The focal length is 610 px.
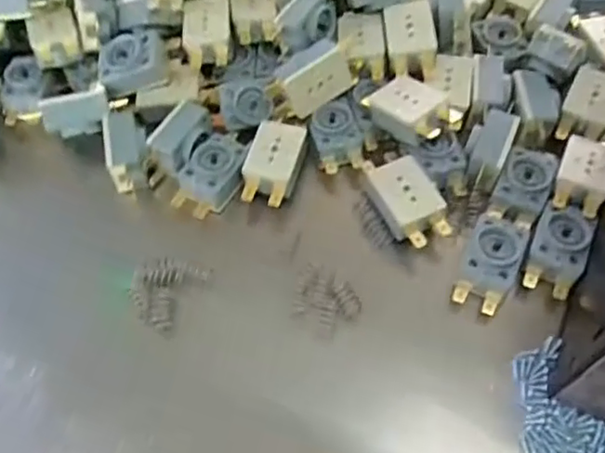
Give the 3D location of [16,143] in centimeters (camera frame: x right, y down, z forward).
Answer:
(-18.1, -5.3, 38.2)

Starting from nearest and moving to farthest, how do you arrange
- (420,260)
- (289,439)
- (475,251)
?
1. (475,251)
2. (420,260)
3. (289,439)

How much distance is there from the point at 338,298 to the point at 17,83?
23.6 cm

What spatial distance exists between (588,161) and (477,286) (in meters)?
0.093

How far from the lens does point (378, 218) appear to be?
12.64 inches

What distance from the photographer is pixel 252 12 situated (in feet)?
1.201

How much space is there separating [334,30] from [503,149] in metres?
0.123

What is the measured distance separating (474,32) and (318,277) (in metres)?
0.188

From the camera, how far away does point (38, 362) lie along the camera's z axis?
66.3 cm

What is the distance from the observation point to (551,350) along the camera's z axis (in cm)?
28.5

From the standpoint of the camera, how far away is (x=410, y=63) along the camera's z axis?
1.130ft

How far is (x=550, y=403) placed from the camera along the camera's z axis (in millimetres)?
273

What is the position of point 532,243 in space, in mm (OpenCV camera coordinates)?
(114, 9, 301)

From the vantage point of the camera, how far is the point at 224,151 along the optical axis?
1.096 ft

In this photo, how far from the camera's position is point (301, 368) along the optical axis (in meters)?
0.447

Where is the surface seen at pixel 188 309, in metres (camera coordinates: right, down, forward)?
(-0.087, 0.063, 0.459)

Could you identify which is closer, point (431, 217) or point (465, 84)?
point (431, 217)

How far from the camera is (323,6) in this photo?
1.143ft

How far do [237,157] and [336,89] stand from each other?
2.71 inches

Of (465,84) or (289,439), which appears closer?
(465,84)

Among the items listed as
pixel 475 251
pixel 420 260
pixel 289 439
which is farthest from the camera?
pixel 289 439

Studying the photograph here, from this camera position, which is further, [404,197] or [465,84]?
[465,84]

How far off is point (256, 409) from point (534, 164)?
0.259 metres
